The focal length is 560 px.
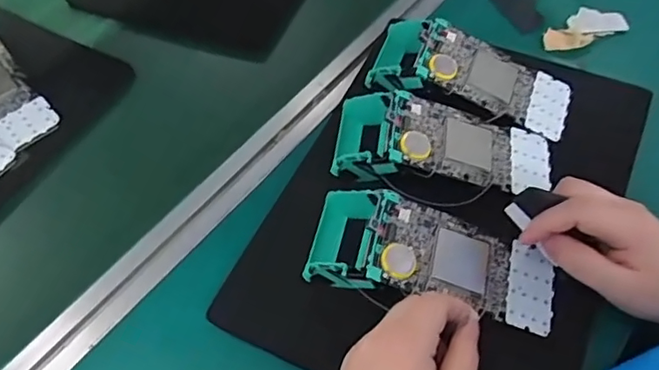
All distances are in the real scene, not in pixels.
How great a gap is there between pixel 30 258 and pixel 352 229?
335 mm

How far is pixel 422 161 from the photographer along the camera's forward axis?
426 mm

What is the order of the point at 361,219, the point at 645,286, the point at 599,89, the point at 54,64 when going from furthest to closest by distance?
the point at 54,64
the point at 599,89
the point at 361,219
the point at 645,286

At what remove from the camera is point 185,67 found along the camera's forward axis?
57.0 cm

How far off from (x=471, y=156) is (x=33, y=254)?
0.432 m

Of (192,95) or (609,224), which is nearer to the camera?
(609,224)

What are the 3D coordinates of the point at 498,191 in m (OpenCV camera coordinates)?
(0.131, 0.005, 0.432)

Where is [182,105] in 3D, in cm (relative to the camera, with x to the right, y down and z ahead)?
(-14.9, -8.1, 56.6)

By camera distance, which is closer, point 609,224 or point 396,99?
point 609,224

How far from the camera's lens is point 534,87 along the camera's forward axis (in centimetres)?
48.5

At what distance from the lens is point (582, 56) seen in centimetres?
53.0

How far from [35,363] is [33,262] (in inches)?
6.83

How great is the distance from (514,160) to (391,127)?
105 mm

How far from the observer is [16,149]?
0.513m

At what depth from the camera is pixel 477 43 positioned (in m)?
0.493

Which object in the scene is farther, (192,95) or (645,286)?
(192,95)

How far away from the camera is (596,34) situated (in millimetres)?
539

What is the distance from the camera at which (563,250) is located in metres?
0.362

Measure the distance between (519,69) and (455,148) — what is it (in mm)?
111

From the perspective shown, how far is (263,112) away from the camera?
1.862ft

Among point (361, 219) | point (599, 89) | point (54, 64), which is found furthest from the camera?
point (54, 64)

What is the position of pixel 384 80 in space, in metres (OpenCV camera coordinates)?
(0.048, -0.092, 0.490)

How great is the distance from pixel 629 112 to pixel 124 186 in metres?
0.471
